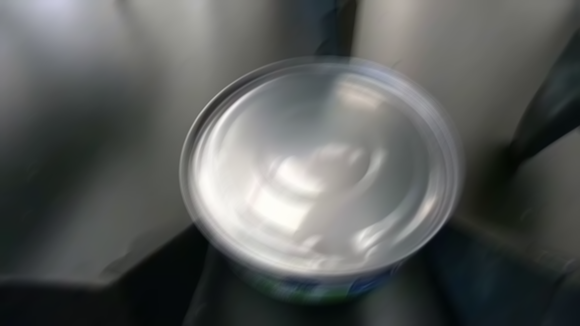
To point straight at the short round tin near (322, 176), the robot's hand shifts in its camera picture up.
